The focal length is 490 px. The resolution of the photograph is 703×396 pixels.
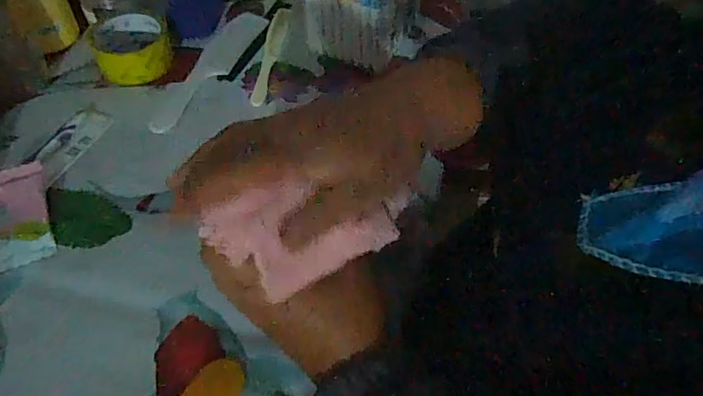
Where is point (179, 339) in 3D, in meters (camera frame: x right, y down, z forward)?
(-0.139, 0.111, 0.396)

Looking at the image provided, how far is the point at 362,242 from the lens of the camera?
286 mm

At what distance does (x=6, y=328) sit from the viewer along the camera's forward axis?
15.83 inches

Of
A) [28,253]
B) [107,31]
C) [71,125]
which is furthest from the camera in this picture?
[107,31]

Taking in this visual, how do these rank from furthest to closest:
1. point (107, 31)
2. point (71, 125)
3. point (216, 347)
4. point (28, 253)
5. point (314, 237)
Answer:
1. point (107, 31)
2. point (71, 125)
3. point (28, 253)
4. point (216, 347)
5. point (314, 237)

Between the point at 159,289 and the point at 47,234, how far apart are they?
0.12m

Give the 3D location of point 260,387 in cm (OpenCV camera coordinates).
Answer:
(-6.9, 14.0, 37.5)

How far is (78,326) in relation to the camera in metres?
0.40

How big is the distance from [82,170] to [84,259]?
105 mm

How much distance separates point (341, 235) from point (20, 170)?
14.61 inches

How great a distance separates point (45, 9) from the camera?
53.9 cm

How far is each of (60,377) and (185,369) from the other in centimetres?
9.6

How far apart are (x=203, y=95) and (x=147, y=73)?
0.252 ft

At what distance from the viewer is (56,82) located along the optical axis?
22.19 inches

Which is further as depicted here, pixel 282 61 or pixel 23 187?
pixel 282 61

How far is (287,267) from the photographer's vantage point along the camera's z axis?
0.871ft

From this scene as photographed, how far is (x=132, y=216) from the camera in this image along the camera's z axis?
1.506 ft

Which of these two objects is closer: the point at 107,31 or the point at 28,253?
the point at 28,253

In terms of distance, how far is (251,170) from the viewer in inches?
10.85

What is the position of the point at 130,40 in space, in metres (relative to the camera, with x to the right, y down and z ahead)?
(-0.284, -0.202, 0.601)

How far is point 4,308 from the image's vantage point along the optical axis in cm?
41.0

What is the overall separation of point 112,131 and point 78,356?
0.792ft

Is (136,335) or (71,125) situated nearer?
(136,335)
